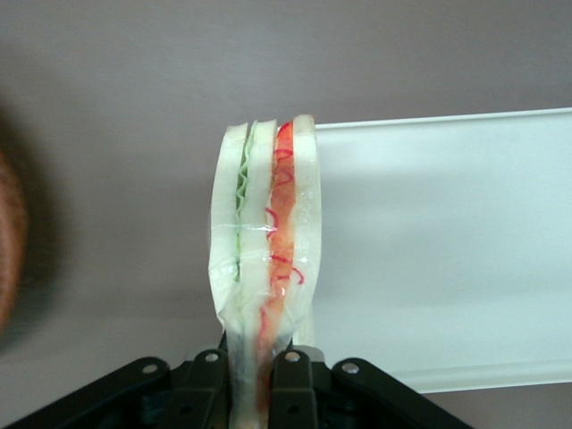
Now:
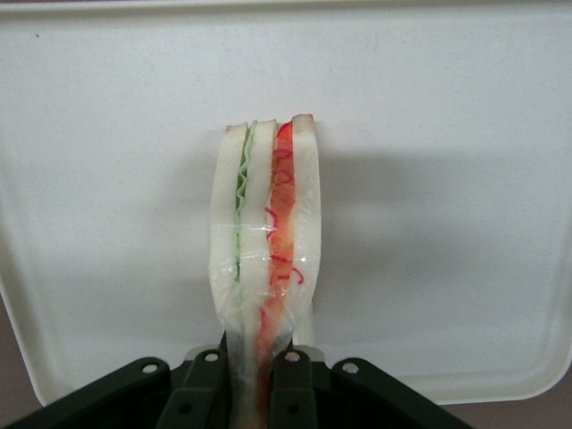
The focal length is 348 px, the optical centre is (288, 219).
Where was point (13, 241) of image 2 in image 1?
hidden
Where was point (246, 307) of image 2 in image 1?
moved
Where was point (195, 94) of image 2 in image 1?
[402, 170]
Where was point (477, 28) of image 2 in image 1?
out of view
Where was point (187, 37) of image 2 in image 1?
[402, 136]
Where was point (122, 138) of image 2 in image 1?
[352, 199]
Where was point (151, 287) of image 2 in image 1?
[355, 299]
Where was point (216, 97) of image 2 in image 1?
[416, 172]
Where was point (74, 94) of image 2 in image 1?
[326, 173]
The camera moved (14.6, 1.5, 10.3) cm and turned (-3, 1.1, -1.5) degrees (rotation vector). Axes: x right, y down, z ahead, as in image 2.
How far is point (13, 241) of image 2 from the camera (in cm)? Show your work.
Match in image 1: hidden, so can't triangulate
Depth by eye ≈ 21.2 cm
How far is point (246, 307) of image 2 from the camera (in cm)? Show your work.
Match in image 1: it moved, so can't triangulate
Depth by eye ≈ 12.8 cm
